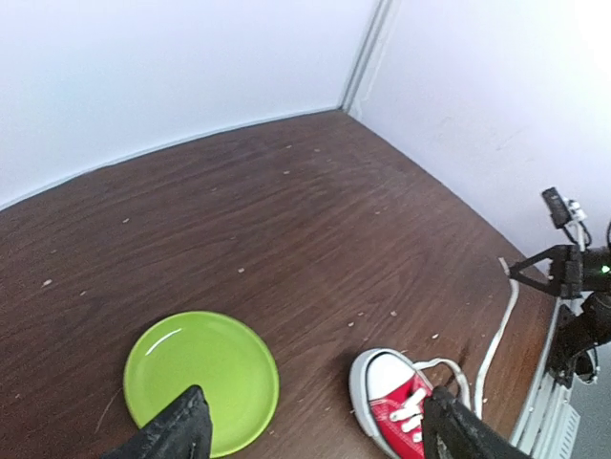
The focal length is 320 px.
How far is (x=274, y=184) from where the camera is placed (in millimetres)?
521

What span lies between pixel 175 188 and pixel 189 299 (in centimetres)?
19.3

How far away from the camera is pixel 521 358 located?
1.362 ft

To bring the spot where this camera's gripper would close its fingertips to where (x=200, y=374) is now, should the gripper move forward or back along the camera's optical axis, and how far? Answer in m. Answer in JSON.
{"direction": "forward", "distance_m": 0.197}

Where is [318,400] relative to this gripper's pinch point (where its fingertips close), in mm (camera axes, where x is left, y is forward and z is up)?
(-4, 218, -116)

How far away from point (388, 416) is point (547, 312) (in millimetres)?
448

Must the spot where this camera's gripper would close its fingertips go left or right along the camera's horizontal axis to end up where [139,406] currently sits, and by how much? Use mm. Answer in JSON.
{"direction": "left", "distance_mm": 162}

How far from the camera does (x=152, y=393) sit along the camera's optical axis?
259 millimetres

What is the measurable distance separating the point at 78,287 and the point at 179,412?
0.336m

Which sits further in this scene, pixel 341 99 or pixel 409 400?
pixel 341 99

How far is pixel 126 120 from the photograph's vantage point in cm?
44.6

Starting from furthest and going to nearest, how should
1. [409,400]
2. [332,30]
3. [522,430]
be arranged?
[332,30]
[522,430]
[409,400]

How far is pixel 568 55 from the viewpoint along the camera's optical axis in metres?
0.425

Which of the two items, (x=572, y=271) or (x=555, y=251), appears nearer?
(x=572, y=271)

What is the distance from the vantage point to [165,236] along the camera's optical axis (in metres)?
0.394

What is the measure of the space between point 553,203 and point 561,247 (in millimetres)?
58

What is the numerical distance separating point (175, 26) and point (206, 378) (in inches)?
19.28

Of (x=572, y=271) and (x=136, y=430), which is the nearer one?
(x=136, y=430)

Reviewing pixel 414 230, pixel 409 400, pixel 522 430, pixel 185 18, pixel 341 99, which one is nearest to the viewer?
pixel 409 400

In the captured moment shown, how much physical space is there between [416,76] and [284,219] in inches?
20.41

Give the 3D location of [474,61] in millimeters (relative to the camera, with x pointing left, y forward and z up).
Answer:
(-356, 576, 392)

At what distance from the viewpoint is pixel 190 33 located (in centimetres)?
42.0

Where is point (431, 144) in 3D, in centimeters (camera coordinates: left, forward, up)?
(-29.4, 74.0, 23.5)

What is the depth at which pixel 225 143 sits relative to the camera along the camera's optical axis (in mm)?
564

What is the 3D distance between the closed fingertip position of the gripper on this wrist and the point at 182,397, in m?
0.042

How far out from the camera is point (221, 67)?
51.0 cm

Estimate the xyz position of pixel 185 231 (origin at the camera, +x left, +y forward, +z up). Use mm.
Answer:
(171, 408, 10)
